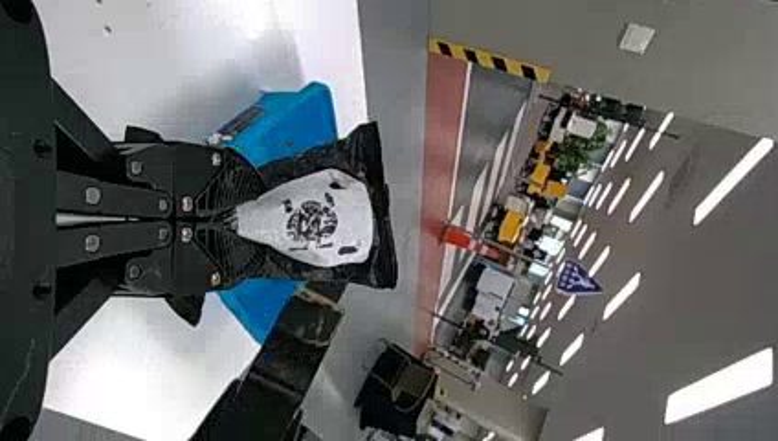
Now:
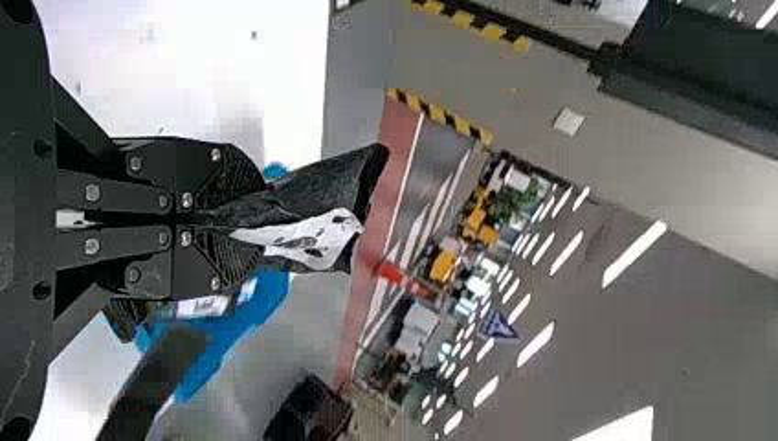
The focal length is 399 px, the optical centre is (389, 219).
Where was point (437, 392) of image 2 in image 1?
[520, 354]
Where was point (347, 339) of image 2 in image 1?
[422, 306]
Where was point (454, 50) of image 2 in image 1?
out of view
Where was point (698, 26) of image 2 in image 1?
out of view
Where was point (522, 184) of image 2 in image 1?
[587, 131]
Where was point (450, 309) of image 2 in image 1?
[523, 271]
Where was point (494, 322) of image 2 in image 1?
[573, 276]
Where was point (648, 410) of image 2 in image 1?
[764, 354]
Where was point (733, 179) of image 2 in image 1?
out of view
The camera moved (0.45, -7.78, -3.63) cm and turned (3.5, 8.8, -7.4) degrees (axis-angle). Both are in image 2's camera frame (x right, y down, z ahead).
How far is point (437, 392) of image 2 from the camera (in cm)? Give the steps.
Same point in image 1: (520, 354)
Lens distortion: small
With the camera's turn undone = (520, 354) rotated by (-3.5, -8.8, 7.4) degrees = (438, 388)
Shift in y = 388 - 392 = -4 px, too small to triangulate
Estimated depth ~ 767.4 cm
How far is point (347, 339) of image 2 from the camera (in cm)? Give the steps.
Same point in image 1: (422, 306)
Lens distortion: small
With the camera's turn undone = (422, 306) rotated by (-3.5, -8.8, 7.4) degrees = (347, 332)
Shift in y = 332 - 339 = -7 px, too small to triangulate
Estimated depth ~ 552.6 cm
